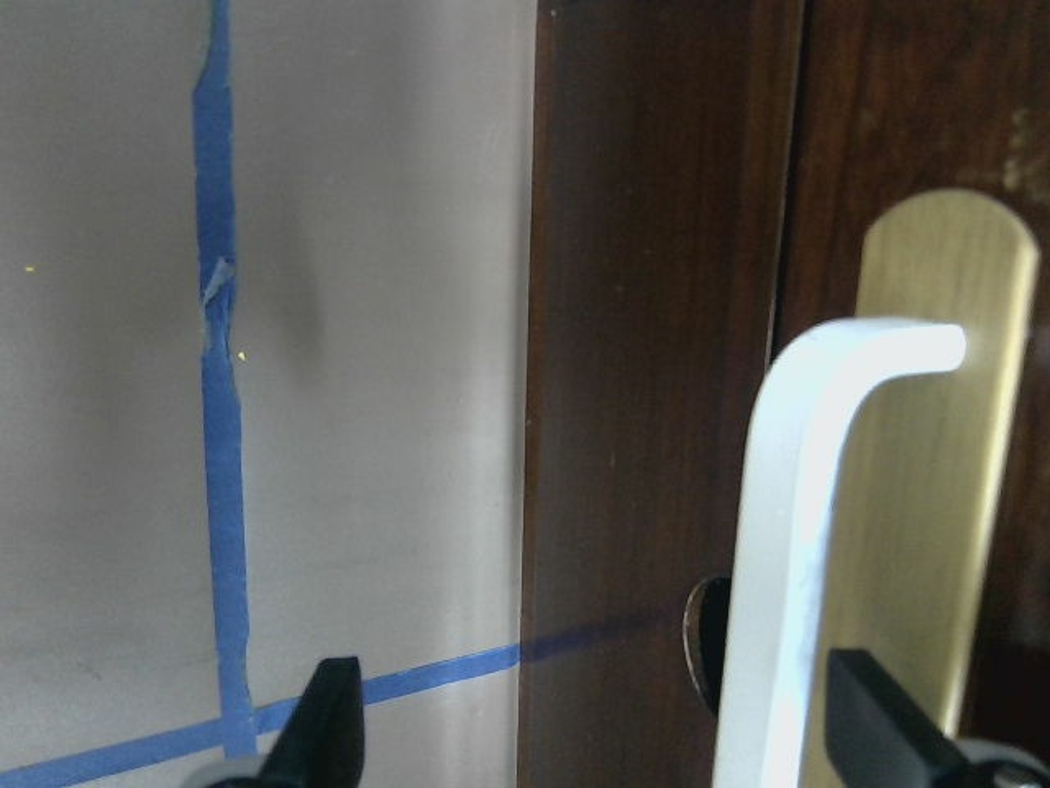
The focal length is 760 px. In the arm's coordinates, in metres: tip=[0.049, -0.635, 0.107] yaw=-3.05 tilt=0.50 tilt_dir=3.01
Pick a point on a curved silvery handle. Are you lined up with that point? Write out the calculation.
Curved silvery handle: pixel (817, 384)
Going straight down, the gripper lands at: (406, 502)
Gap right in the image ≈ 0.012 m
Gap up in the image ≈ 0.067 m
Image right, in the arm's axes = (cos(yaw), sin(yaw)) = (cos(-3.05), sin(-3.05)) = (-0.996, -0.091)
Image up, in the arm's axes = (-sin(yaw), cos(yaw)) = (0.091, -0.996)
Move = gap right × image right + gap up × image up = 0.012 × (-0.996, -0.091) + 0.067 × (0.091, -0.996) = (-0.006, -0.068) m
Goal = tip + move = (0.049, -0.635) + (-0.006, -0.068) = (0.043, -0.703) m
Length of the move = √((-0.006)² + (-0.068)²) = 0.068 m
Lined up (within 0.02 m)? 0.068 ≥ 0.02, so no
